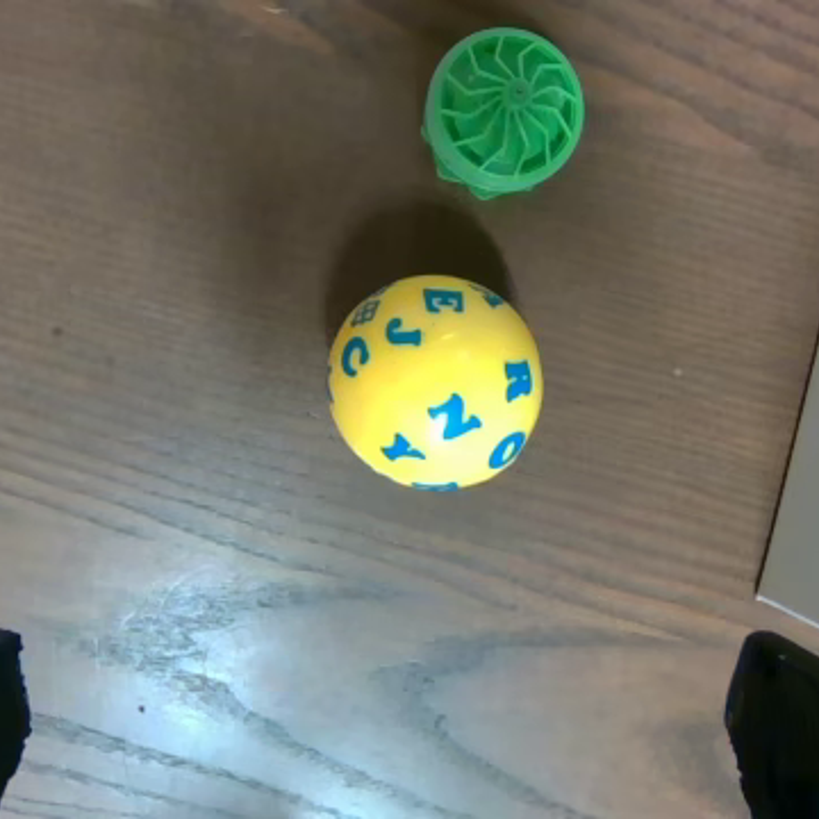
Operator: If you cropped rows off the bottom of the photo one at a time, which of the small round green plastic toy at pixel 506,94 or the ball at pixel 435,376 would disappear first?
Robot: the ball
Operator: After a quarter turn clockwise of the image, which of the small round green plastic toy at pixel 506,94 or the ball at pixel 435,376 lies closer to the left edge?
Robot: the ball
